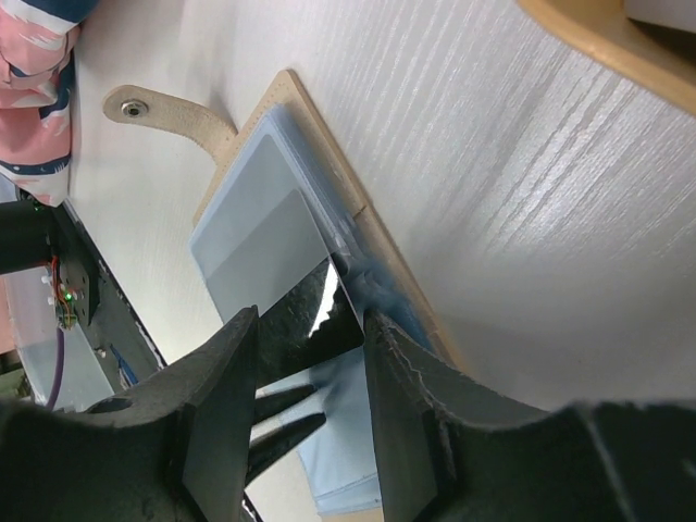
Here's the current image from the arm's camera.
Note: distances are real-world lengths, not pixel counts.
Any idea how far the spot at (468, 26) is from the spot at (179, 247)? Roughly is fine. -> About 0.19 m apart.
closer to camera: the spot at (433, 439) or the spot at (567, 158)? -> The spot at (433, 439), it seems.
How far back from the lens is the spot at (82, 138)? Roughly is fine. -> The spot at (82, 138) sits about 0.33 m away.
What distance is the spot at (518, 272) from the camera at? Roughly is fine. -> It's roughly 0.12 m from the lens.
Give the range difference of the spot at (179, 247) relative to the spot at (468, 26). Roughly is fine. -> Depth difference is 0.14 m.
